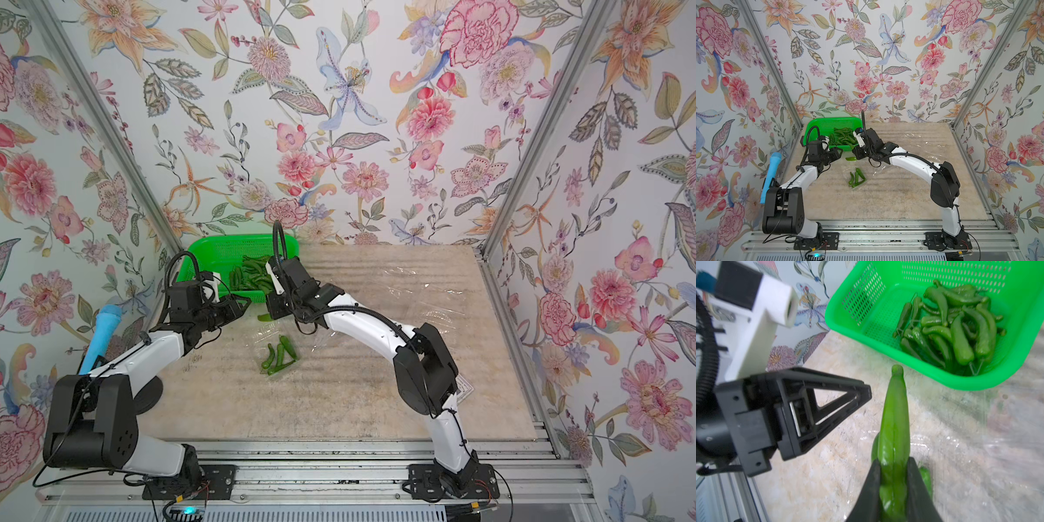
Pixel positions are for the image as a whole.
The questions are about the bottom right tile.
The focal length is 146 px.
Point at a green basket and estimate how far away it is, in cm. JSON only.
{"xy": [970, 384], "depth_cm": 17.8}
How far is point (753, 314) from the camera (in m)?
0.109
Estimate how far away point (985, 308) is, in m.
0.248
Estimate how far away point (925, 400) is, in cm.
28.8
